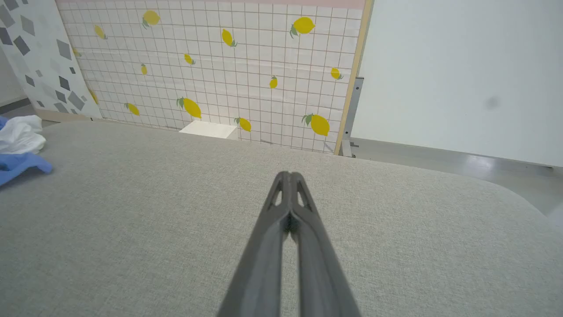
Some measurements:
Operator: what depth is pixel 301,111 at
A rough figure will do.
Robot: ~91 cm.
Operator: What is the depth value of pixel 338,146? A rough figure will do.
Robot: ~96 cm.
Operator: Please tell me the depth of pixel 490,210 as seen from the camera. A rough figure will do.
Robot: ~33 cm.
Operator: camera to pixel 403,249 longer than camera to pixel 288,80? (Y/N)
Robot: N.
